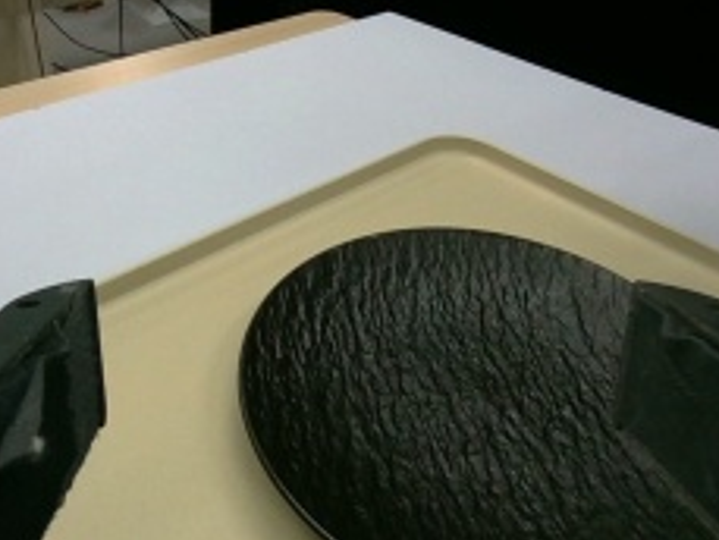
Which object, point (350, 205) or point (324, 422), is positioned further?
point (350, 205)

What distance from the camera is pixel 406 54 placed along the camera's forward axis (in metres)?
0.661

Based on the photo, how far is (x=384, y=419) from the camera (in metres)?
0.286

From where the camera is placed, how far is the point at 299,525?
255mm

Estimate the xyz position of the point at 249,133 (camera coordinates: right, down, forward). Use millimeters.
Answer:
(-82, -101, 502)

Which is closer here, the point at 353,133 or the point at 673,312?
the point at 673,312

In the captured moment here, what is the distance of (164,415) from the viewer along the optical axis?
11.30 inches

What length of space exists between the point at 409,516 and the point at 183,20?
6.774ft

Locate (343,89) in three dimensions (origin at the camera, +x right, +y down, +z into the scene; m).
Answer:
(-0.014, -0.153, 0.580)

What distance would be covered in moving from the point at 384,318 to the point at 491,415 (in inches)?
2.76

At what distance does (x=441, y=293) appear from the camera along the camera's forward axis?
1.155 ft

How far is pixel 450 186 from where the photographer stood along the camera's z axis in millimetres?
466

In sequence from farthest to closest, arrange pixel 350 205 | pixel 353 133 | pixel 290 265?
pixel 353 133, pixel 350 205, pixel 290 265

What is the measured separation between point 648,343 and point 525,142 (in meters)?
0.459

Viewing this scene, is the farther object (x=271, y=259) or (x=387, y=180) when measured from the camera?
(x=387, y=180)

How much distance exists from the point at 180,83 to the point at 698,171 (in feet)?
1.327

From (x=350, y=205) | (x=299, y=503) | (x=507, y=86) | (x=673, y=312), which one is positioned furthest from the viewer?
(x=507, y=86)

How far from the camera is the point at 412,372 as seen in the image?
0.310 metres

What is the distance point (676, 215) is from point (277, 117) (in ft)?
0.947

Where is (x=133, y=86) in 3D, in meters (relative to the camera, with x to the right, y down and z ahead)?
(-0.186, -0.151, 0.547)

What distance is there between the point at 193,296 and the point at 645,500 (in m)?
0.223

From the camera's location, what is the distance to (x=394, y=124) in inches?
21.15

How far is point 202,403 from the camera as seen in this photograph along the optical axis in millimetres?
295
